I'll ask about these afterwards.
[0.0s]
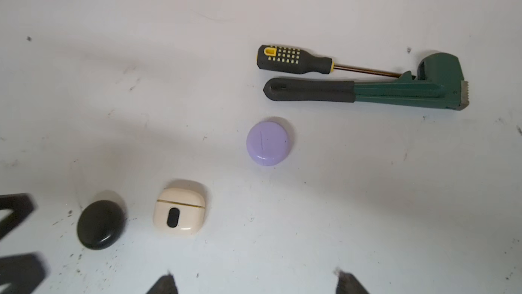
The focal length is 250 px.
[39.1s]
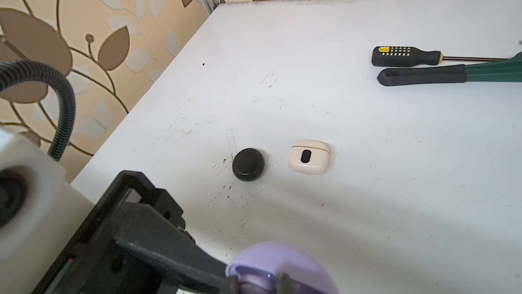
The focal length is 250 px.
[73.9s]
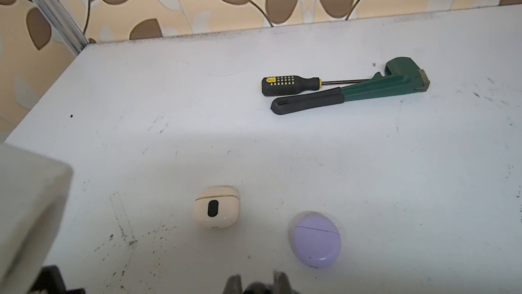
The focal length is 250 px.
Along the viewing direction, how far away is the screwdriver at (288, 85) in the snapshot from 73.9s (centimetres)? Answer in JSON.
{"answer_cm": 38.9}
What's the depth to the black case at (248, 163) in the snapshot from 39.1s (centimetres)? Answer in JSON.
{"answer_cm": 36.8}
